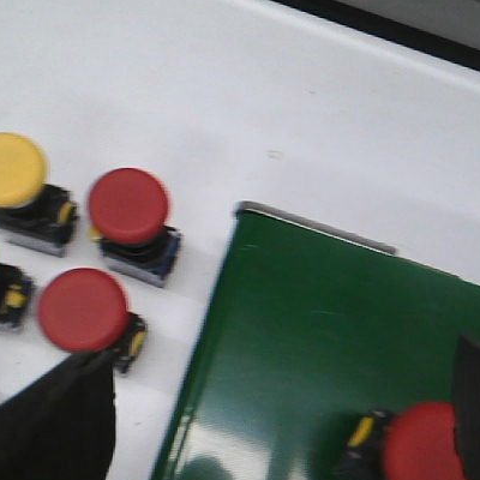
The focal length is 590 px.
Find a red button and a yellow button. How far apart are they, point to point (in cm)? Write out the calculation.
Red button: at (129, 205), depth ≈ 27.1 cm
Yellow button: at (3, 166), depth ≈ 26.9 cm
Offset in the image plane ≈ 5.9 cm
Depth offset = 27.1 − 26.9 = 0.2 cm
Distance = √(offset in the image plane² + depth offset²) = √(5.9² + 0.2²) = 5.9 cm
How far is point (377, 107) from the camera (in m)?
0.398
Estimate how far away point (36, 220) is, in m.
0.296
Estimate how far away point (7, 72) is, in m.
0.373
